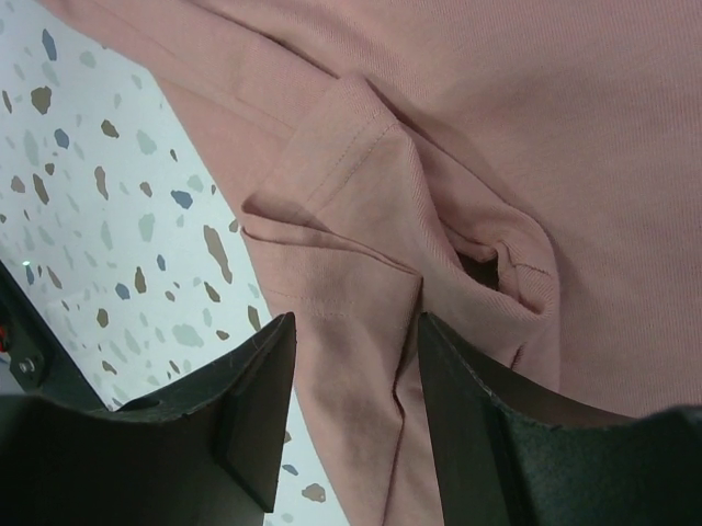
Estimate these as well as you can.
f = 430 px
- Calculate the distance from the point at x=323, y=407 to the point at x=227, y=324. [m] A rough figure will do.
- About 0.08 m.
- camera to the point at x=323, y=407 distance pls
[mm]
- Roughly 178 mm from the viewpoint.
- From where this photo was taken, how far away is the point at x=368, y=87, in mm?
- Looks like 131 mm.
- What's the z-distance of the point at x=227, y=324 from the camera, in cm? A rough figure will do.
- The point at x=227, y=324 sits about 23 cm away.
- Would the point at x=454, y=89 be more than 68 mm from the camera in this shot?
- Yep
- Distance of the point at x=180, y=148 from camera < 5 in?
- Nope
